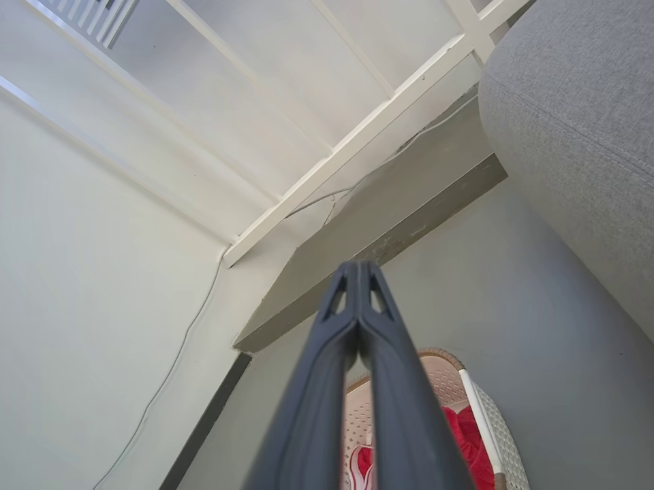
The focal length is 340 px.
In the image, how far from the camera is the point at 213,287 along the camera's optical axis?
1.00 metres

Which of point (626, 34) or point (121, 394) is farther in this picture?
point (121, 394)

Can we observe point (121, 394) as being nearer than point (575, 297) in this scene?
No

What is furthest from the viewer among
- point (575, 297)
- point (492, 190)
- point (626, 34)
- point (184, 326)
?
point (184, 326)

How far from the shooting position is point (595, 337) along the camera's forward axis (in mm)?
408

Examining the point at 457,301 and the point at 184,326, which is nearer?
the point at 457,301

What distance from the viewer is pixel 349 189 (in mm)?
1055

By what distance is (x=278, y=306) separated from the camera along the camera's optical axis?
974 mm

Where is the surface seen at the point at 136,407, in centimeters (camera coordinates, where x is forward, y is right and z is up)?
(91.1, -50.9, -43.8)

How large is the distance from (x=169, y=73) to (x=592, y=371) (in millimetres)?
983

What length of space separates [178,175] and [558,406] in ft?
3.13

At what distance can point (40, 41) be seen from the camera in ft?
2.45

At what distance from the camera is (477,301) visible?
576mm

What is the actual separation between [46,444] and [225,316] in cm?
50.1

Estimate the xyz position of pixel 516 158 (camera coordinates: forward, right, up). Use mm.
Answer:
(353, 208, 95)

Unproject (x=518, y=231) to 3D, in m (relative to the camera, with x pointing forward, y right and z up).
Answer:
(0.592, 0.352, 0.026)

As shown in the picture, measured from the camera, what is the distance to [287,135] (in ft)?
2.86

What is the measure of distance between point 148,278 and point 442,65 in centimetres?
88.3

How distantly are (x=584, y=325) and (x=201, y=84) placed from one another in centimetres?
89.6

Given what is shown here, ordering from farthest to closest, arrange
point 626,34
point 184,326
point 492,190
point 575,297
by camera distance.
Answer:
point 184,326 > point 492,190 > point 575,297 > point 626,34

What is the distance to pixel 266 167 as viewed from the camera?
922 millimetres

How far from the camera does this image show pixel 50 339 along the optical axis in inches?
31.58

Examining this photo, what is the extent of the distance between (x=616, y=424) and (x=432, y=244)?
451mm
